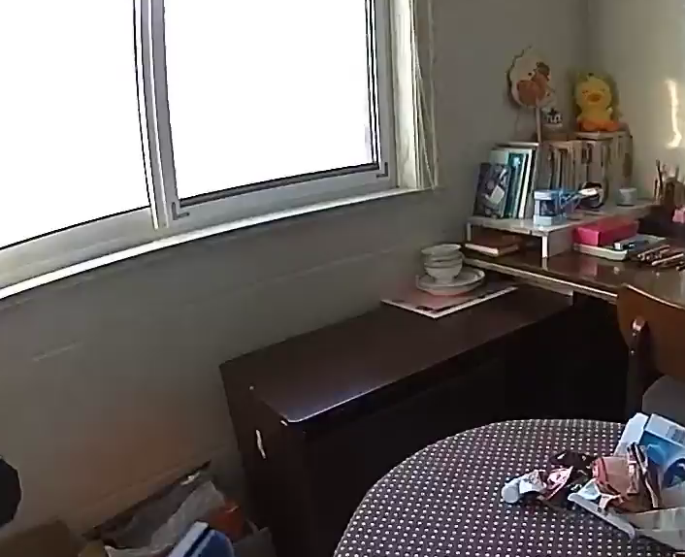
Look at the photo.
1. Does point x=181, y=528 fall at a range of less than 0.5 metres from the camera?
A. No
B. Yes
A.
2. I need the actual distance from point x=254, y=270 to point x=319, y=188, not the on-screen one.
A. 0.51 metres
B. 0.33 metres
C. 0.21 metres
B.
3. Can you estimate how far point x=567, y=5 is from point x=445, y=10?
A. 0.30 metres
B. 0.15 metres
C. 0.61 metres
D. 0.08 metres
C.
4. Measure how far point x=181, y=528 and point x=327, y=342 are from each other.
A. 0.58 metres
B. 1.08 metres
A.
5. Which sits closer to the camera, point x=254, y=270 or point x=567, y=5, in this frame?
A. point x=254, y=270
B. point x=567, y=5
A.
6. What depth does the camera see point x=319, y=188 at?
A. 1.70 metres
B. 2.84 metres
A.
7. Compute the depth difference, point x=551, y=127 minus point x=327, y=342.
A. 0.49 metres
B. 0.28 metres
A.
